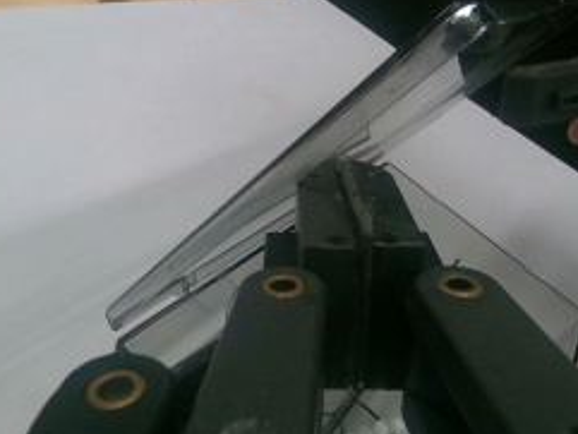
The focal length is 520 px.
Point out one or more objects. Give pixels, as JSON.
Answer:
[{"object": "lid", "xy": [353, 125]}]

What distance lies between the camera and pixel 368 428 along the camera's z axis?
19.3 cm

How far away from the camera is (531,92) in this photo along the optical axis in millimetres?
223

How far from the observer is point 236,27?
43.6cm

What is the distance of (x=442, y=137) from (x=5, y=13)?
337mm

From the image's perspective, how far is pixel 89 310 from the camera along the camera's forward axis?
19.9 centimetres

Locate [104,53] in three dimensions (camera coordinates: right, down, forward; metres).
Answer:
(-0.119, -0.105, 0.329)

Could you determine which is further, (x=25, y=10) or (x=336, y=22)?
(x=336, y=22)

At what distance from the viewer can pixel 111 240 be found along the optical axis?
22.7 centimetres

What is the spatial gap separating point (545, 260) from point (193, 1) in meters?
0.347

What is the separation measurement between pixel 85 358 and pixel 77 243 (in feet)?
0.177

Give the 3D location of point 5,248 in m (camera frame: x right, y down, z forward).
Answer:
(-0.111, 0.012, 0.204)

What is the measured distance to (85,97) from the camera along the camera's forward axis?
0.290m

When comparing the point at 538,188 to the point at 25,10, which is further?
the point at 538,188

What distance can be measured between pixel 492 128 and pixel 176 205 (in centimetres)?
36.1

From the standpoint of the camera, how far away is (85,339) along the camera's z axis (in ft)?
0.625

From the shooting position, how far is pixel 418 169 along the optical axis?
0.385 metres

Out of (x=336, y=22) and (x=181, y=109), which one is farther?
(x=336, y=22)
